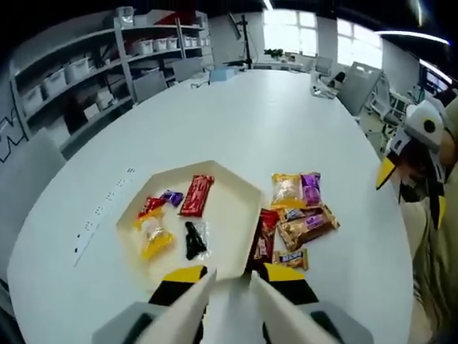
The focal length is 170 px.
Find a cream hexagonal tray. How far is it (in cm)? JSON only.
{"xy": [230, 215], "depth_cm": 23.1}
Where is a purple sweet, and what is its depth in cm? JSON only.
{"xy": [174, 198], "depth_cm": 25.3}
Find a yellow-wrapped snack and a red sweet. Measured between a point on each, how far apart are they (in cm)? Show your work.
Yellow-wrapped snack: at (287, 186), depth ≈ 24.1 cm
Red sweet: at (193, 205), depth ≈ 23.3 cm
Difference in the image plane ≈ 13.9 cm
Depth difference = 24.1 - 23.3 = 0.8 cm
Straight-line distance = √(difference in the image plane² + depth difference²) = √(13.9² + 0.8²) = 13.9 cm
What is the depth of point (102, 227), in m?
0.239
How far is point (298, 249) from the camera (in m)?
0.188
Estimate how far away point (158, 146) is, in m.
0.400
